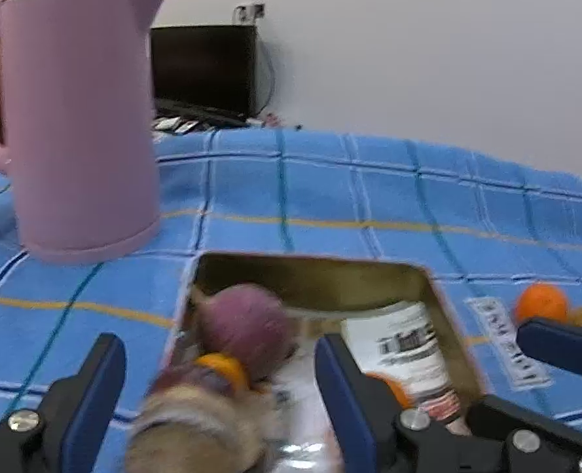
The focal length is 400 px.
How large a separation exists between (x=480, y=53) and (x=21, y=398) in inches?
60.90

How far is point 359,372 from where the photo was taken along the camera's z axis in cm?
10.0

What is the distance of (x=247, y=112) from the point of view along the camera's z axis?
5.899 feet

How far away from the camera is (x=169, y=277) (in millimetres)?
287

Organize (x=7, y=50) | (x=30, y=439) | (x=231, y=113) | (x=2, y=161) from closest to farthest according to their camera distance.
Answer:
(x=30, y=439) < (x=7, y=50) < (x=2, y=161) < (x=231, y=113)

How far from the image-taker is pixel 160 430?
100 millimetres

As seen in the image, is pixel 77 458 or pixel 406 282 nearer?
pixel 77 458

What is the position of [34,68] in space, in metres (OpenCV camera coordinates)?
(-0.176, -0.122, 0.222)

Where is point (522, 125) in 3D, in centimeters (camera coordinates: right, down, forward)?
(84.7, -38.8, 122.9)

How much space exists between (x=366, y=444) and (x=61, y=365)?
0.187 meters

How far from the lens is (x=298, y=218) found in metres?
0.390

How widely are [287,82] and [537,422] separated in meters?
1.833

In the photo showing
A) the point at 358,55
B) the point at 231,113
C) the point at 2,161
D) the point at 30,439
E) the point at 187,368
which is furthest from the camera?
the point at 231,113

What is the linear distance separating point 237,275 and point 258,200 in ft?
0.524

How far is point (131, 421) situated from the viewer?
173 mm

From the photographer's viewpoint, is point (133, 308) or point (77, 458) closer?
point (77, 458)

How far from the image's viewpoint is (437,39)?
1301 mm

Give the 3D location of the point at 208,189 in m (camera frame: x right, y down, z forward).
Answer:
(-0.085, -0.049, 0.406)

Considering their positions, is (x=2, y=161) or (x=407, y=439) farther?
(x=2, y=161)

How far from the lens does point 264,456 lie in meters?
0.138

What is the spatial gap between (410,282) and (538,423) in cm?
16.3

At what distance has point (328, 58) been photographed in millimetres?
1598
